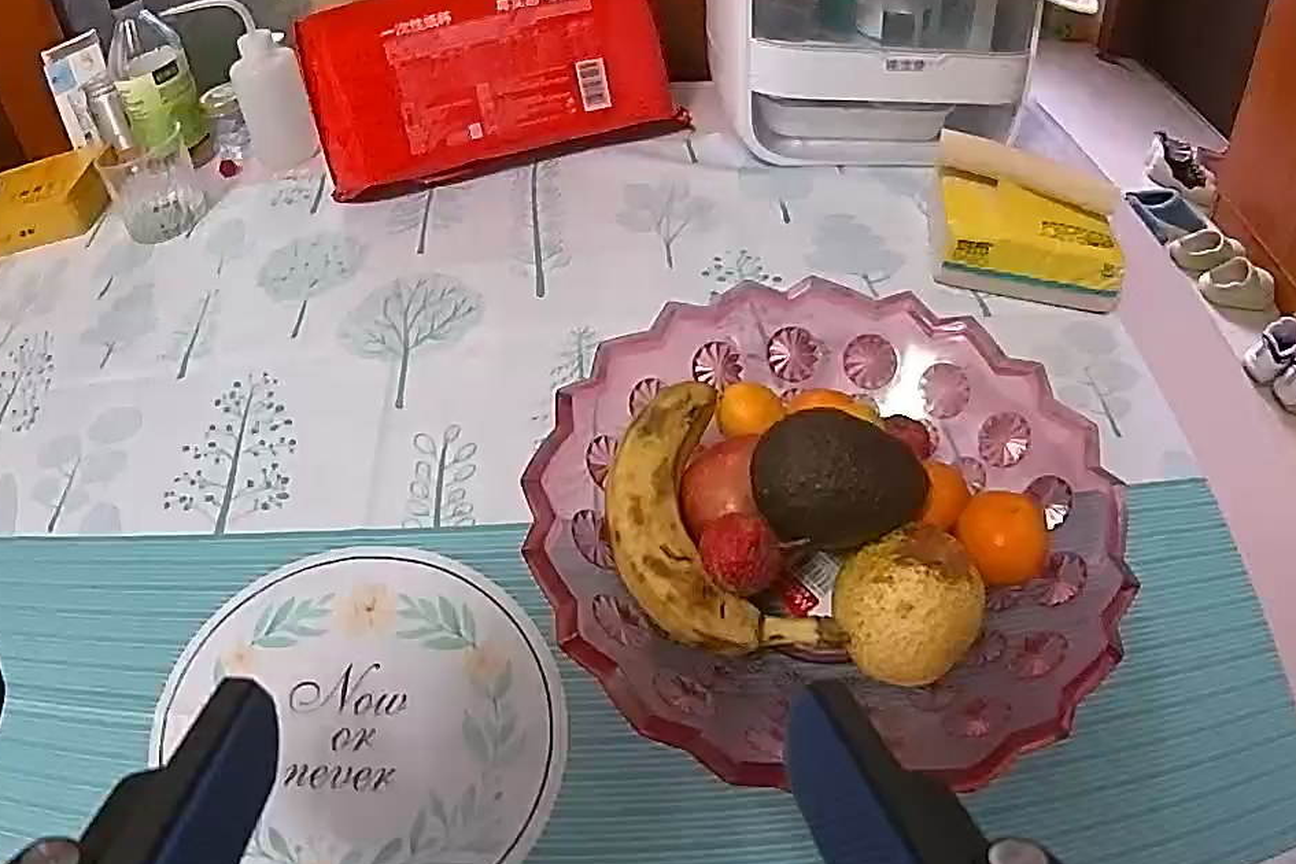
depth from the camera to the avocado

The avocado sits about 31.3 cm away.

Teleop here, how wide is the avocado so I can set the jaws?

It measures about 5.6 cm.

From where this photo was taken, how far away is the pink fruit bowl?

It's about 25.5 cm away.

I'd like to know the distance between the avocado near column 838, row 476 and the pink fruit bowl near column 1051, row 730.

13.1 cm or so.

